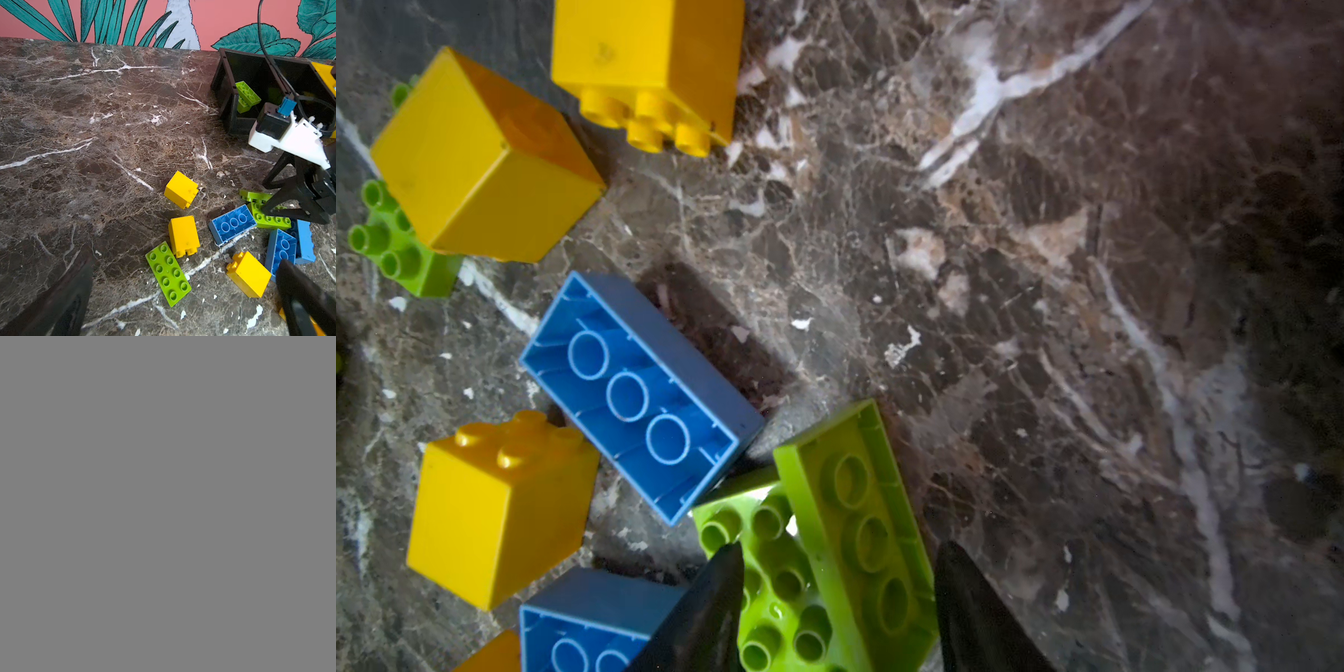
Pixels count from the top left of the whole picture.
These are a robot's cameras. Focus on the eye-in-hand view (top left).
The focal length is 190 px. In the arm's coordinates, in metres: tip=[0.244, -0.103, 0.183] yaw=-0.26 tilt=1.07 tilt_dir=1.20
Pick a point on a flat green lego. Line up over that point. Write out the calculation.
Flat green lego: at (168, 274)
Where the gripper would land: (151, 288)
Gap right in the image ≈ 0.018 m
Gap up in the image ≈ 0.014 m
Image right, in the arm's axes = (cos(yaw), sin(yaw)) = (cos(-0.26), sin(-0.26)) = (0.966, -0.257)
Image up, in the arm's axes = (-sin(yaw), cos(yaw)) = (0.257, 0.966)
Move = gap right × image right + gap up × image up = 0.018 × (0.966, -0.257) + 0.014 × (0.257, 0.966) = (0.021, 0.009) m
Target = tip + move = (0.244, -0.103) + (0.021, 0.009) = (0.265, -0.094) m
Length of the move = √(0.021² + 0.009²) = 0.023 m
Already lined up (within 0.02 m)? 0.023 ≥ 0.02, so no
